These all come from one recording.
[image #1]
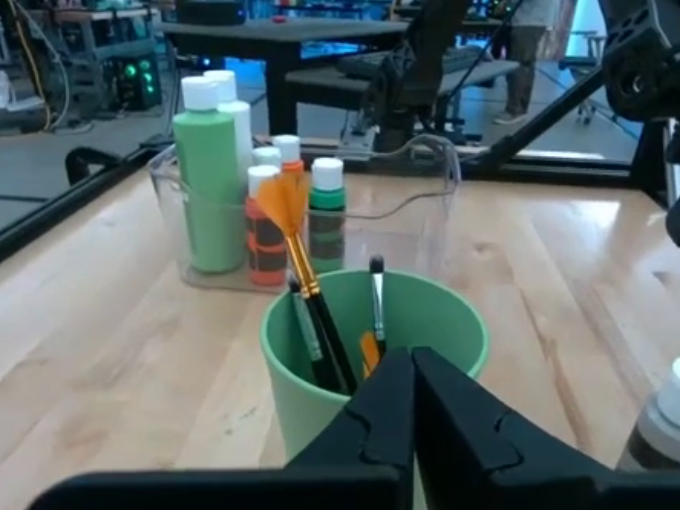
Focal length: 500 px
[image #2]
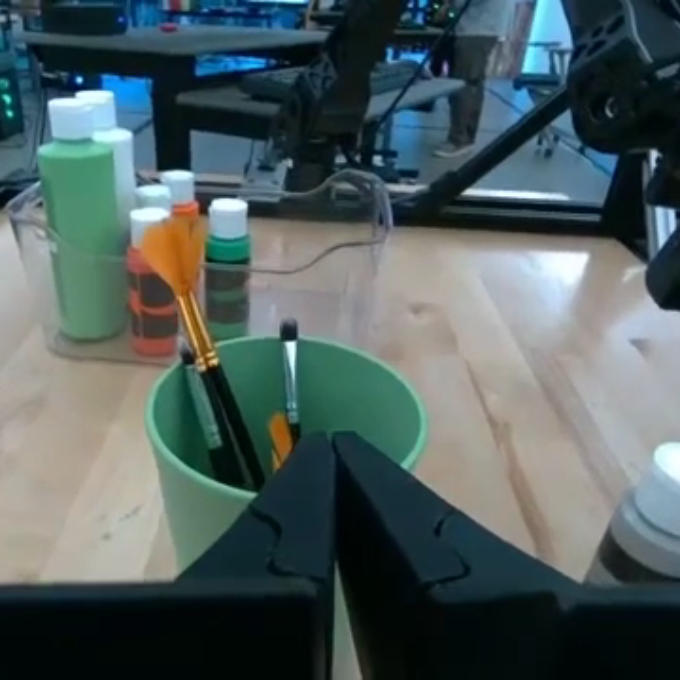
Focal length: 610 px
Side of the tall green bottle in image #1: left.
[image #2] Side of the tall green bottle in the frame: left.
